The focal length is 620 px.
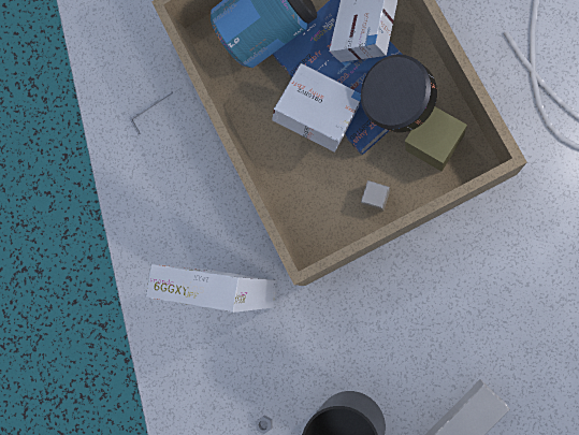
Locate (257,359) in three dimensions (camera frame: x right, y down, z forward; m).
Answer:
(-0.042, 0.185, 0.804)

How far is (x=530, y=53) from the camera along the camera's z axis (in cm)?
77.2

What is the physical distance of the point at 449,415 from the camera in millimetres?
719

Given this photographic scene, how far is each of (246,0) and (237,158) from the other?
18.5cm

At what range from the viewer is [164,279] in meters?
0.658

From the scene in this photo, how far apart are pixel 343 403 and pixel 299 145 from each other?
0.335 m

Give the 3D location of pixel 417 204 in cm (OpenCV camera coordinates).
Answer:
(16.2, -1.6, 78.1)

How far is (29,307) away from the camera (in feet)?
5.385

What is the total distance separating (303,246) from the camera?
0.806m

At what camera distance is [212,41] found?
0.865 metres

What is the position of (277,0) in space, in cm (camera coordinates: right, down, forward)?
(-1.3, -25.2, 74.5)

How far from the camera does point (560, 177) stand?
75.1 centimetres

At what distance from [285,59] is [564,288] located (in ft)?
1.479

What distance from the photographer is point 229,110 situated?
84.8 cm

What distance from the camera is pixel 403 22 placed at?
31.98 inches

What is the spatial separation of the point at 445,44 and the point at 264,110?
0.246 meters
